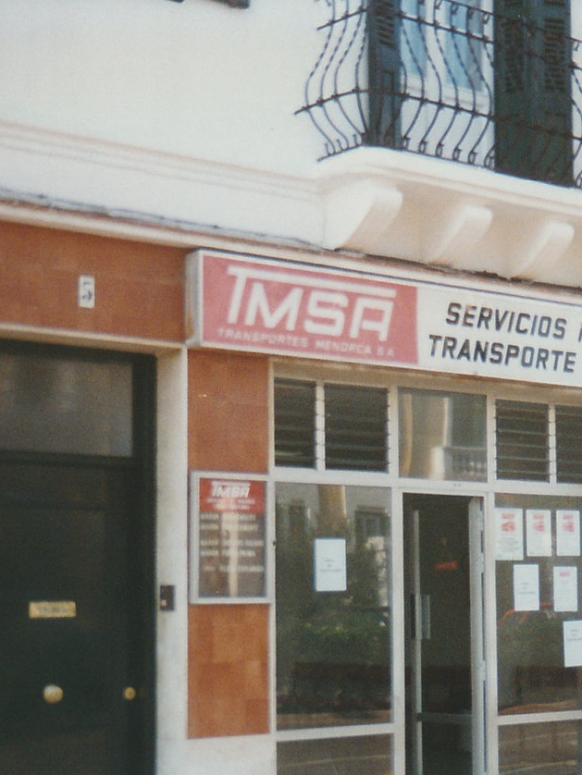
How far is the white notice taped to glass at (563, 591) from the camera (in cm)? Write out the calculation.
Opposite edges: (564, 565), (565, 612)
Actual size ≈ 34.4 cm
Size in the image = √((565 - 564)² + (612 - 565)²) = 47 px
Focal length ≈ 1430 px
Depth = focal length · actual size / size in the image = 1430 · 34.4 / 47 = 1046.6 cm
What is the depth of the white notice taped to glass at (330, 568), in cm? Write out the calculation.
Opposite edges: (330, 537), (330, 591)
Actual size ≈ 34.3 cm
Size in the image = 591 - 537 = 54 px
Depth = focal length · actual size / size in the image = 1430 · 34.3 / 54 = 908.3 cm
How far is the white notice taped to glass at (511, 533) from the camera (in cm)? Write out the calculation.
Opposite edges: (509, 507), (509, 560)
Actual size ≈ 37.8 cm
Size in the image = 560 - 507 = 53 px
Depth = focal length · actual size / size in the image = 1430 · 37.8 / 53 = 1019.9 cm
